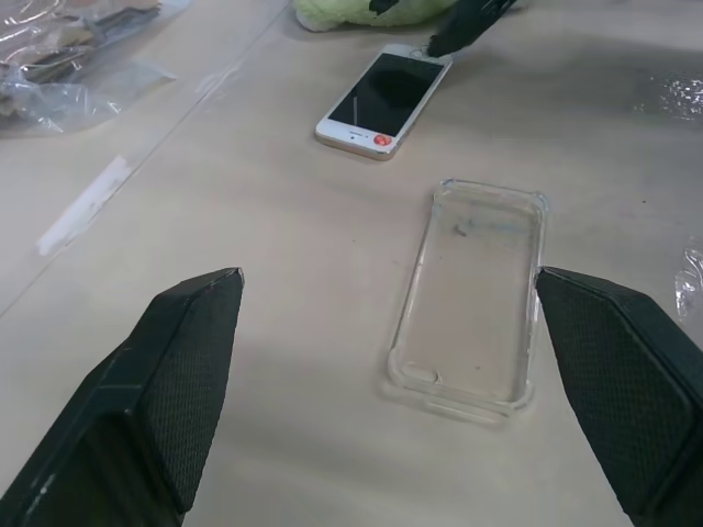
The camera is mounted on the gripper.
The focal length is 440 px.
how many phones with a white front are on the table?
there's one white phone.

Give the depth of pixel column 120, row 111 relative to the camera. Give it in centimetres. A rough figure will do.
31 centimeters

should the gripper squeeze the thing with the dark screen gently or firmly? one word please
gently

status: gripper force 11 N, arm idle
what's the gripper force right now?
11 N

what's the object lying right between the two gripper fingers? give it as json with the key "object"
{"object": "clear phone case"}

